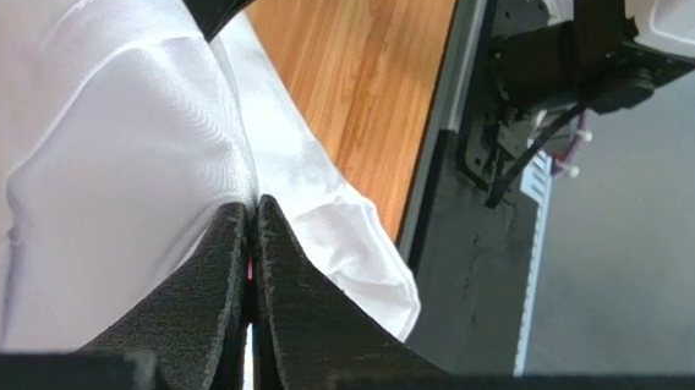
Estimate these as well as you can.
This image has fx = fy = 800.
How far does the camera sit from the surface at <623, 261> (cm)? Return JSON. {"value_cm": 74.5}
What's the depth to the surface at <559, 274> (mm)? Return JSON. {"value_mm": 665}
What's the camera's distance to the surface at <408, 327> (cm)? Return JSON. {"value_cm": 45.6}
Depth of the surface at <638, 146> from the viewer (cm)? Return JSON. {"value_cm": 80.3}
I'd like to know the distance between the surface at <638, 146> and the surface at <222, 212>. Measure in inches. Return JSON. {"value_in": 28.9}
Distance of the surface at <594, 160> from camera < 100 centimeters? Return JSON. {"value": true}
